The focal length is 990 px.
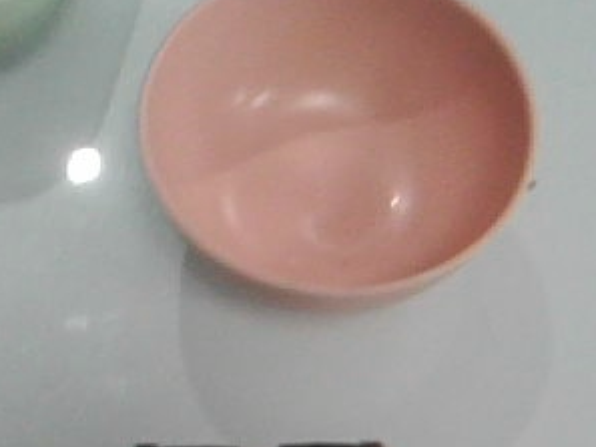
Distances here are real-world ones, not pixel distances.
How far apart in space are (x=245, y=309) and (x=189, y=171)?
5.7cm

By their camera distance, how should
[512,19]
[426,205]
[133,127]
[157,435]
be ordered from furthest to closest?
1. [512,19]
2. [133,127]
3. [426,205]
4. [157,435]

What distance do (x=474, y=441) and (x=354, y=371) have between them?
0.048 meters

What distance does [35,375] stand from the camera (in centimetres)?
34.7

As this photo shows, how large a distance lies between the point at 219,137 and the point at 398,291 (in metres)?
0.106

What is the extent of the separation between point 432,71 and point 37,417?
0.190 meters

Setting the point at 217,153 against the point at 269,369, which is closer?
the point at 269,369

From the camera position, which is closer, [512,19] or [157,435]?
[157,435]

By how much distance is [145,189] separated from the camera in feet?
1.272

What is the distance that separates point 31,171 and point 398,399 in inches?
6.65

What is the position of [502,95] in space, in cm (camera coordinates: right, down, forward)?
(7.1, -4.4, 35.0)

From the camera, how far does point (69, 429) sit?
13.32 inches

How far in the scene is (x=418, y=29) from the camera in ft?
1.208

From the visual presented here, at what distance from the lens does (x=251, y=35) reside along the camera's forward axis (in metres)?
0.362

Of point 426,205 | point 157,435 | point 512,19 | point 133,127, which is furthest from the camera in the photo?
point 512,19

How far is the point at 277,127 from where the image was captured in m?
0.380

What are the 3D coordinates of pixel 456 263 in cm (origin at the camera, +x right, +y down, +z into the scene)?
(5.0, 1.3, 31.4)

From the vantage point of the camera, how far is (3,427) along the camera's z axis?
0.337 metres

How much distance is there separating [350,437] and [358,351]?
32 millimetres

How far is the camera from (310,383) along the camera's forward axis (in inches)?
13.81

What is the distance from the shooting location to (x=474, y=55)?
1.180ft

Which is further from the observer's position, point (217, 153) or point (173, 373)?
point (217, 153)

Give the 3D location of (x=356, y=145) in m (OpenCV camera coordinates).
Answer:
(0.022, -0.030, 0.377)
